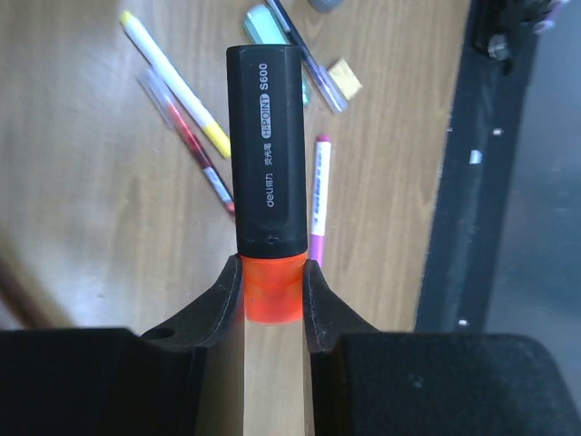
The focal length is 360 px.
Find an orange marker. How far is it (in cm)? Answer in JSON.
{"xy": [265, 82], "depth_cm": 11.7}
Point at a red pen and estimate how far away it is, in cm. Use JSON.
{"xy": [154, 85], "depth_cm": 26.4}
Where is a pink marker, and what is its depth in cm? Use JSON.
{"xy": [323, 140], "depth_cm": 32.9}
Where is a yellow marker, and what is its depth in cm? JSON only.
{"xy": [136, 31], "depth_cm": 25.8}
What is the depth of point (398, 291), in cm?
40.1
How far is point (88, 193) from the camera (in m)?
0.26
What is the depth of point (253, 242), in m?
0.13
